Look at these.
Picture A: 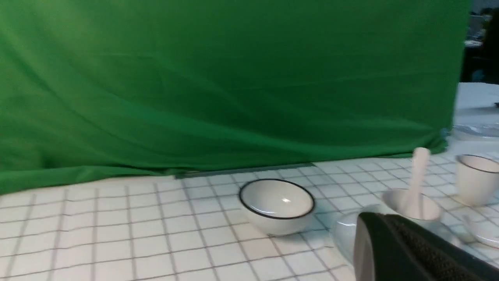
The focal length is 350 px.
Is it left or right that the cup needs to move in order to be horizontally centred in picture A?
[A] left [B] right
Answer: A
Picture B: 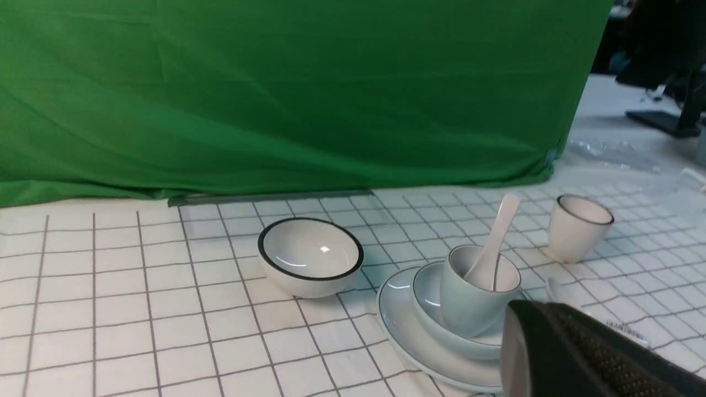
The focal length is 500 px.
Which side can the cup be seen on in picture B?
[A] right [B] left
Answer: A
